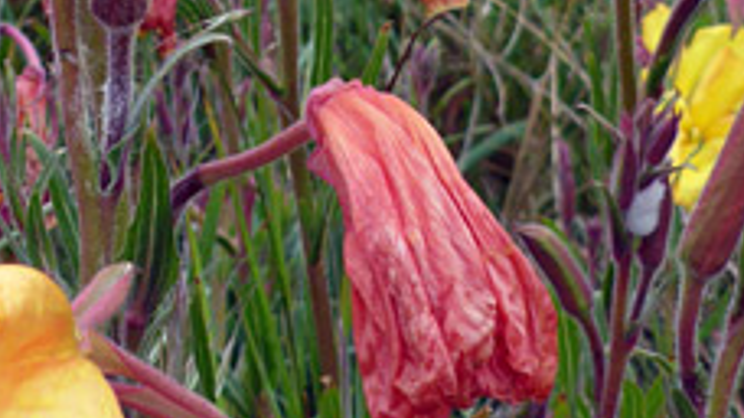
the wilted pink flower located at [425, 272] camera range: 202 mm
